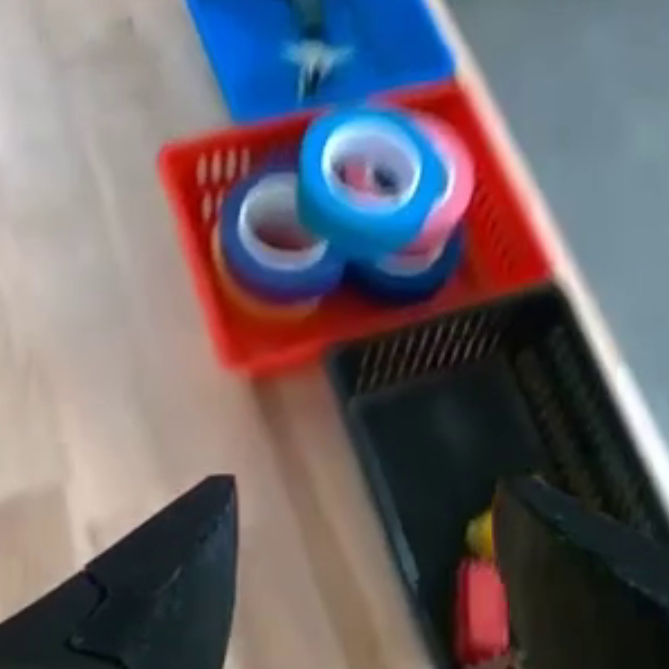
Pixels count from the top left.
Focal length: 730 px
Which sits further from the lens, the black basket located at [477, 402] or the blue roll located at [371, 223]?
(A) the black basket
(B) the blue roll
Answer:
(A) the black basket
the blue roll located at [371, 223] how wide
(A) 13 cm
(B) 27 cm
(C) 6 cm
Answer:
(C) 6 cm
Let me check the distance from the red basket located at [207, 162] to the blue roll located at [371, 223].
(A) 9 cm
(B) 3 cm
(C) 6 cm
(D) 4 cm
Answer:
(A) 9 cm
